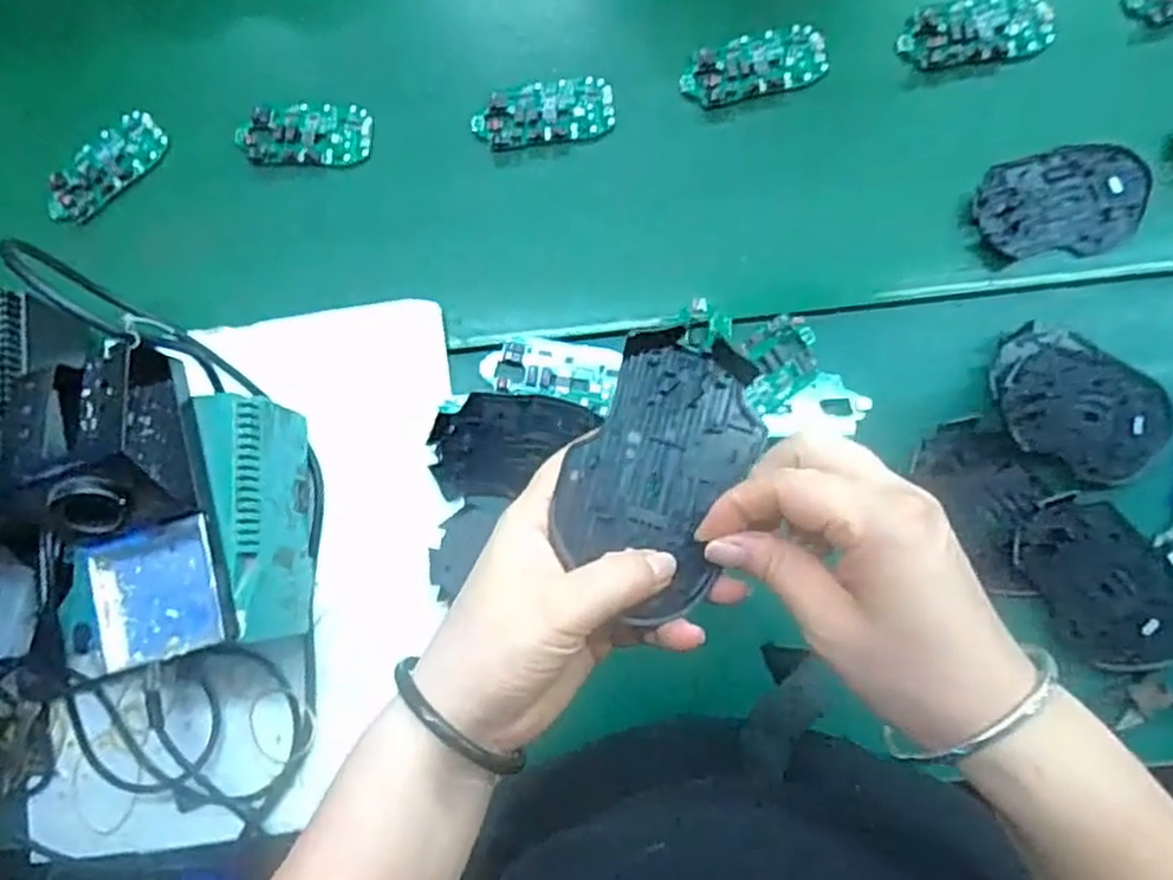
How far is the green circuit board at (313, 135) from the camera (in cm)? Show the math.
Edge pixels: (236, 133), (373, 137)
Physical span ≈ 9.9 cm
Span in pixels = √((373 - 236)² + (137 - 133)²) = 137 px
Focal length ≈ 790 px
Depth = focal length · physical span / span in pixels = 790 · 9.9 / 137 = 57.1 cm
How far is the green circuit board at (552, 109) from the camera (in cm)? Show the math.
Edge pixels: (470, 122), (614, 105)
Physical span ≈ 10.3 cm
Span in pixels = √((614 - 470)² + (122 - 105)²) = 145 px
Depth = focal length · physical span / span in pixels = 790 · 10.3 / 145 = 56.1 cm
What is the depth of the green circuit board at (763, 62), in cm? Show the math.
Edge pixels: (678, 85), (826, 50)
Physical span ≈ 10.6 cm
Span in pixels = √((826 - 678)² + (85 - 50)²) = 152 px
Depth = focal length · physical span / span in pixels = 790 · 10.6 / 152 = 55.1 cm
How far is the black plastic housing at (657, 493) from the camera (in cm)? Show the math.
Edge pixels: (731, 344), (628, 622)
Physical span ≈ 12.0 cm
Span in pixels = √((731 - 628)² + (622 - 344)²) = 296 px
Depth = focal length · physical span / span in pixels = 790 · 12.0 / 296 = 32.0 cm
